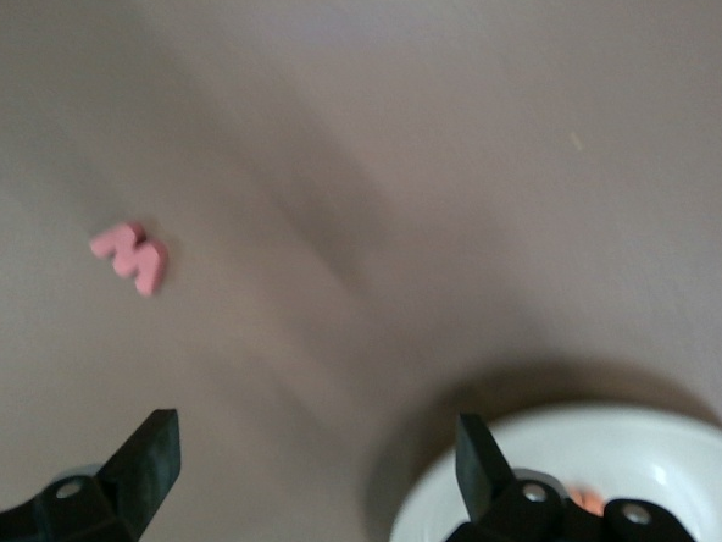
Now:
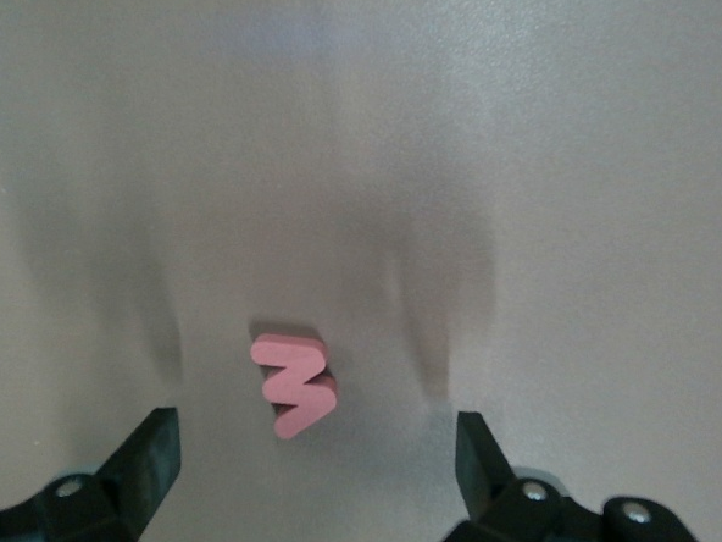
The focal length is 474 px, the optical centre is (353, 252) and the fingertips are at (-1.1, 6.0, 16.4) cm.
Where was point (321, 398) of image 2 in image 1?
[149, 256]
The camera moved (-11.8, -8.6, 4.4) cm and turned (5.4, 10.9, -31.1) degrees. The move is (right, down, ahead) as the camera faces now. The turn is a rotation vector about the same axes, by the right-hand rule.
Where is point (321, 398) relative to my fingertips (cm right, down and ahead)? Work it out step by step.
Same point in image 1: (149, 256)
Lens distortion: small
Without the rotation = (149, 256) rotated by (-5.4, -10.9, 31.1) degrees = (56, 159)
Shift in x = 56 - 321 = -265 px
Pixels from centre = 56 - 353 = -297 px
Depth = (focal length * move right - pixels from centre * move ahead) / shift = (474 * (-11.8) - (-297) * 4.4) / (-265) = (-5593.2 - (-1306.8)) / (-265) = -4286.4 / (-265) = 16.2 cm
Right of the camera = (x - centre x) * depth / focal length = (321 - 353) * 16.2 / 474 = -1.1 cm
Down from the camera = (y - centre y) * depth / focal length = (398 - 252) * 16.2 / 474 = 5.0 cm
Offset = (right, down, depth) - fingertips = (-1.1, 5.0, 16.2) - (-1.1, 6.0, 16.4) = (0.0, -1.0, -0.2) cm
Is that point where the fingertips would close? yes
